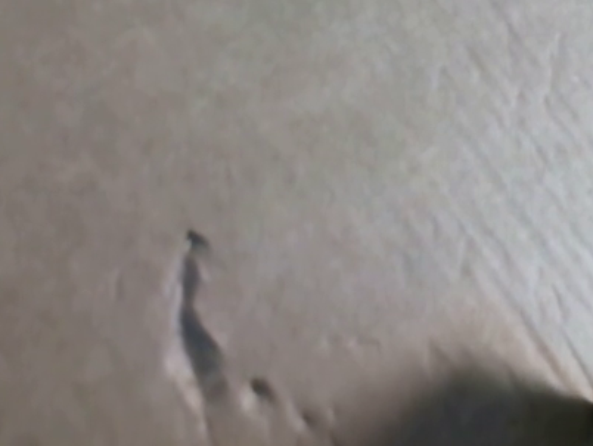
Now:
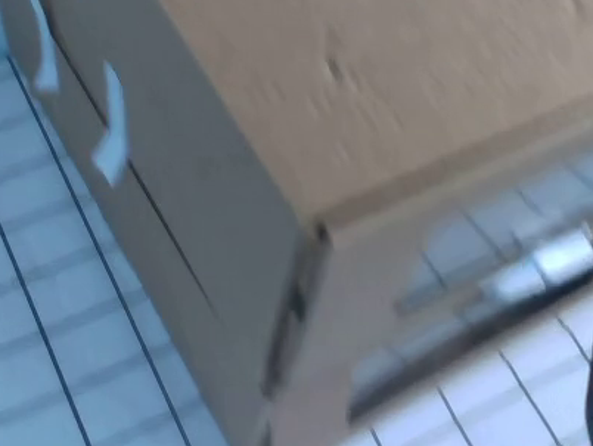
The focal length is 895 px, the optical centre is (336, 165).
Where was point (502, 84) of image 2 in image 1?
[486, 331]
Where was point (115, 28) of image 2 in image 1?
out of view
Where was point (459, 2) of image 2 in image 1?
[385, 113]
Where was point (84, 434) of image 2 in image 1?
out of view
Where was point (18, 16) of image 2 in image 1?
out of view
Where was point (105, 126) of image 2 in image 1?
out of view
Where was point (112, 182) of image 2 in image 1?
out of view
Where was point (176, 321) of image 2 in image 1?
out of view
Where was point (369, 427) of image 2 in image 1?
out of view
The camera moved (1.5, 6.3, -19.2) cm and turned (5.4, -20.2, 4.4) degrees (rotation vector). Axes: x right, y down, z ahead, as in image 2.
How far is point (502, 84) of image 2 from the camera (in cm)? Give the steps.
Same point in image 1: (486, 331)
Lens distortion: small
Corrected for the turn = (486, 331) rotated by (-5.4, 20.2, -4.4) degrees = (874, 423)
Shift in x = 874 − 502 = 372 px
Pixels from centre = 874 − 336 = 538 px
Depth = (focal length × move right − pixels from centre × move ahead) ÷ shift = (895 × 1.5 − 538 × (-19.2)) ÷ 372 = (1342.5 − (-10329.6)) ÷ 372 = 11672.1 ÷ 372 = 31.4 cm
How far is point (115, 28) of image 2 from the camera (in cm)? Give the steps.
Same point in image 1: out of view, so can't triangulate
Depth ≈ 36.7 cm
